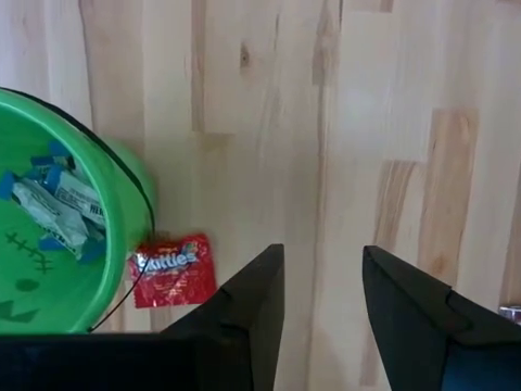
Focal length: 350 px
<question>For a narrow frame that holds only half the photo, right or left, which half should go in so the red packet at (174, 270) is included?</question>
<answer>Left.</answer>
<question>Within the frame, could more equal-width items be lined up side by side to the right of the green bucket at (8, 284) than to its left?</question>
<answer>Yes.</answer>
